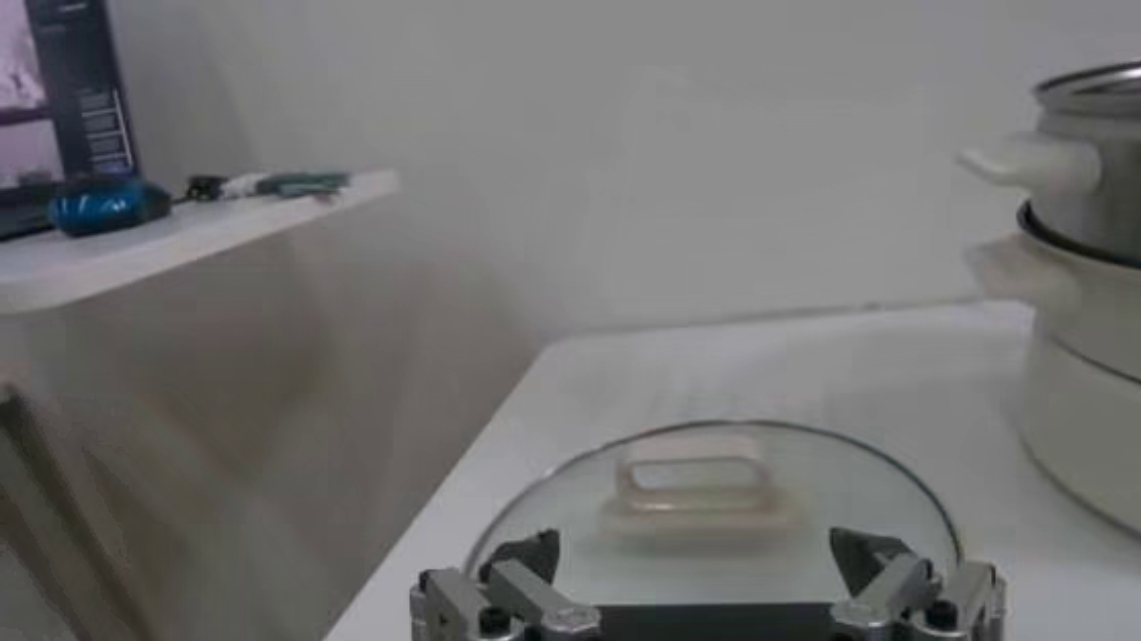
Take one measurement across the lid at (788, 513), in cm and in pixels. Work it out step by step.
Physical size ≈ 28.4 cm
Edge pixels: (502, 513), (945, 513)
Size in pixels = 945 − 502 = 443 px
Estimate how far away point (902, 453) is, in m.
0.463
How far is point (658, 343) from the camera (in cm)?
71.8
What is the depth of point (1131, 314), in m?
0.310
